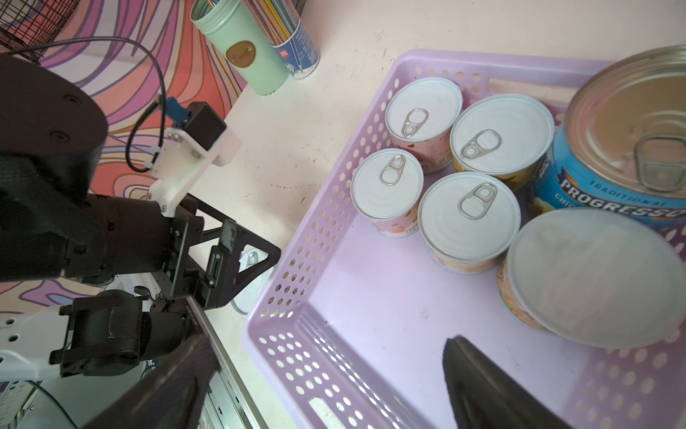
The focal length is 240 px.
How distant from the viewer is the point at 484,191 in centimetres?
20.5

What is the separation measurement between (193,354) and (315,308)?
231mm

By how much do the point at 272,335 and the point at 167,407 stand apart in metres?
0.204

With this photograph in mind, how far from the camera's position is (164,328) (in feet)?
1.194

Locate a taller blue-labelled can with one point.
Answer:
(631,122)

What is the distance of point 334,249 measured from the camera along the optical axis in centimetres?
31.7

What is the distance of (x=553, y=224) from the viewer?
0.158m

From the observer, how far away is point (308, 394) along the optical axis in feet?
0.721

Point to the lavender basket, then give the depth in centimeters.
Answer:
(370,297), 28.1 centimeters

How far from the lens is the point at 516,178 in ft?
0.677

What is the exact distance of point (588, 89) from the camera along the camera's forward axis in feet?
0.504

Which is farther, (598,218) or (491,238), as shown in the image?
(491,238)

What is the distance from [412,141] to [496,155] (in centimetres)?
7.6

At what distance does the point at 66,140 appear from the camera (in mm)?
112

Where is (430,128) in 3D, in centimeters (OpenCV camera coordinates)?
(10.2, -8.1, 24.5)

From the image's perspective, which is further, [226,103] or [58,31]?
[226,103]

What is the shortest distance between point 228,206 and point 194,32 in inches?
14.05

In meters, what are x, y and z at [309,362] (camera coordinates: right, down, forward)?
(-0.023, 0.151, 0.261)

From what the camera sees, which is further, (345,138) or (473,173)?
(345,138)
